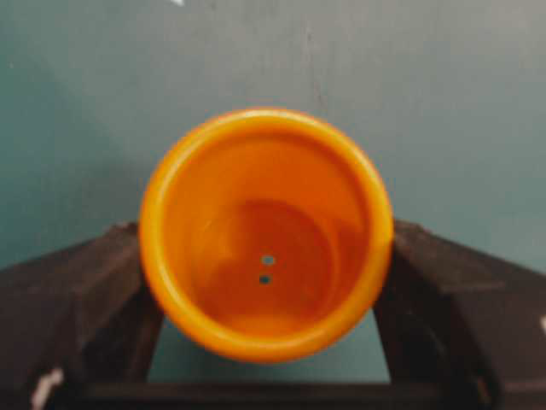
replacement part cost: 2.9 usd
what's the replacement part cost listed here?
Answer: the replacement part cost is 2.9 usd.
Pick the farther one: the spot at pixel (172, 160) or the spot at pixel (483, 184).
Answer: The spot at pixel (483, 184)
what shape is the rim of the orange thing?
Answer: the rim is round, pretty much a circle.
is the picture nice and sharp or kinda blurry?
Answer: it's kinda blurry, with soft edges all over.
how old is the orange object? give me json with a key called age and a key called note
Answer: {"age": null, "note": "can't tell how old it is from a photo"}
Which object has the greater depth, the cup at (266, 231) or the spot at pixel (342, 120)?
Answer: The spot at pixel (342, 120)
